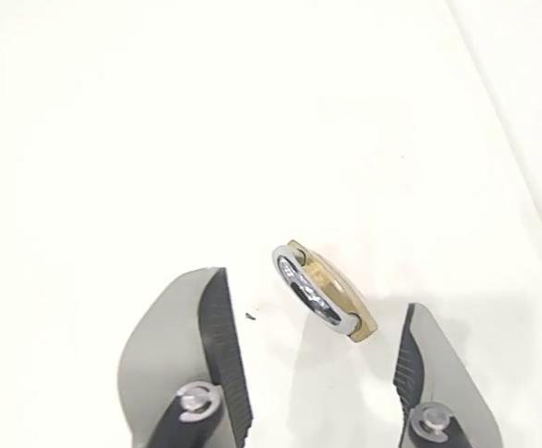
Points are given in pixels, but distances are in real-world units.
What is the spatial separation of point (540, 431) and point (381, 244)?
100 millimetres

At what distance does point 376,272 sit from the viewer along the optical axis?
0.181 metres

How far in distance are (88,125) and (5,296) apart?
99 mm

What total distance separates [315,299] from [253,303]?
73mm

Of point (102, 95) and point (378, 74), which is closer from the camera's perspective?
point (378, 74)

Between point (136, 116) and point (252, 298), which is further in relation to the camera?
point (136, 116)

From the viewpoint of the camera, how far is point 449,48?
0.614 ft

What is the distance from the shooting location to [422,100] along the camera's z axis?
0.187 metres

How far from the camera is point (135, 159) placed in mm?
226

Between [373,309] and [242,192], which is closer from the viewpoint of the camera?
[373,309]

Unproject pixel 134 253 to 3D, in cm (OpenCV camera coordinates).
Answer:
(-6.5, 1.4, 21.9)

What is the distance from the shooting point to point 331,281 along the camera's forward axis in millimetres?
162

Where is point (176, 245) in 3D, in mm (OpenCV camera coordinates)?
(-44, 10, 213)

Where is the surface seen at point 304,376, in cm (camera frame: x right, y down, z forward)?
(1.4, 6.6, 18.4)

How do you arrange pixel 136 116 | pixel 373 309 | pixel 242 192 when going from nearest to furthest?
1. pixel 373 309
2. pixel 242 192
3. pixel 136 116

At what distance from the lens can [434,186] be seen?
0.179 metres

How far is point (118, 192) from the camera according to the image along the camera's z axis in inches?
8.93

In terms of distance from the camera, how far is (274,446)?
0.601 ft

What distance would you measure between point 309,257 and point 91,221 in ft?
0.397

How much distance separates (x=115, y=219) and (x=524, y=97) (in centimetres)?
18.8

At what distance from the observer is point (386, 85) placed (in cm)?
19.3

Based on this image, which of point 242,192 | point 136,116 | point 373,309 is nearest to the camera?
point 373,309

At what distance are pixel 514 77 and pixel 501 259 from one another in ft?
0.237
